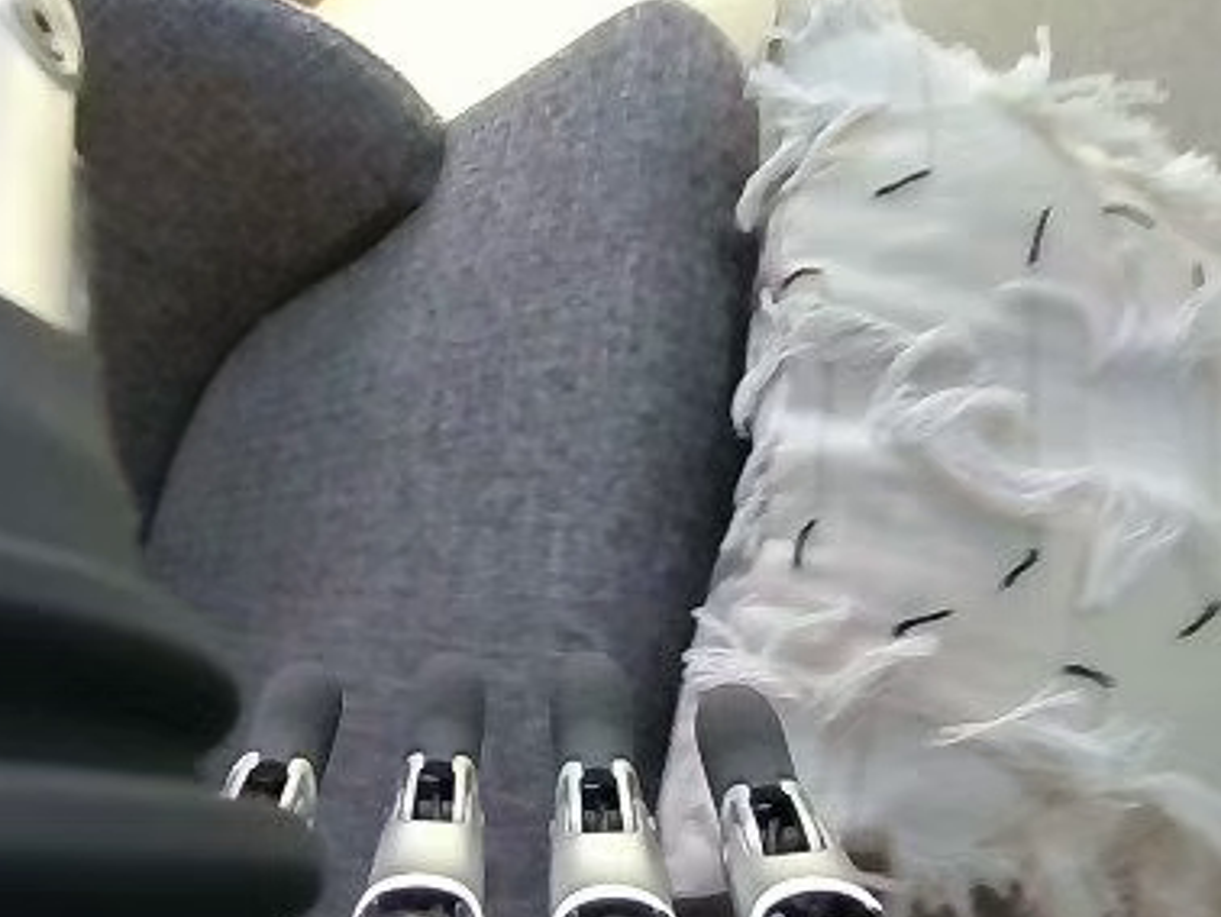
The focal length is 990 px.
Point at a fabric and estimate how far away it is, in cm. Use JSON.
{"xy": [1090, 511], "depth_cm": 38.5}
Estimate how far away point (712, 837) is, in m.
0.393
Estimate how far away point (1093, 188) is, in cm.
44.1
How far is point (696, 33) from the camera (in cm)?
53.4
